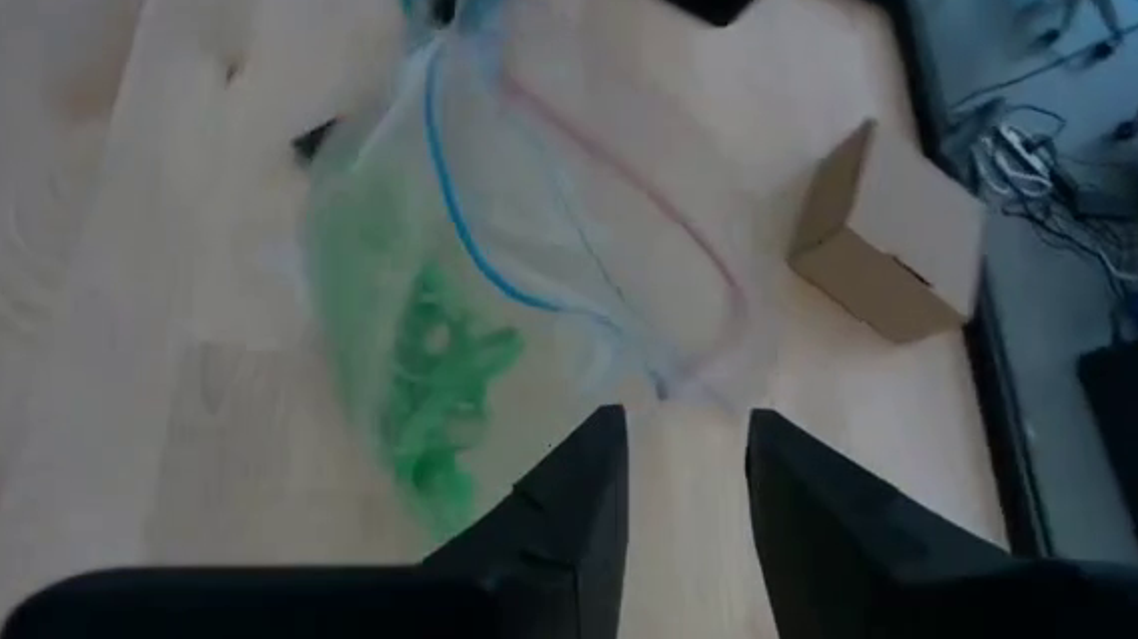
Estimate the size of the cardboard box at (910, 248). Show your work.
Physical size ≈ 12.5 cm
Edge pixels: (815, 178), (974, 296)
Size in the image = √((974 − 815)² + (296 − 178)²) = 198 px
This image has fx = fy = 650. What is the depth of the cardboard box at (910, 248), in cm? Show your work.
Distance = focal length × physical size ÷ size in the image = 650 × 12.5 ÷ 198 = 41.0 cm
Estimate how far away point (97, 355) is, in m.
0.240
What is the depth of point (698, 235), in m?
0.392
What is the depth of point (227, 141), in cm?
28.7
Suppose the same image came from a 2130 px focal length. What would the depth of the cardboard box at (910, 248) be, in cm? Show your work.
Distance = focal length × physical size ÷ size in the image = 2130 × 12.5 ÷ 198 = 134.5 cm
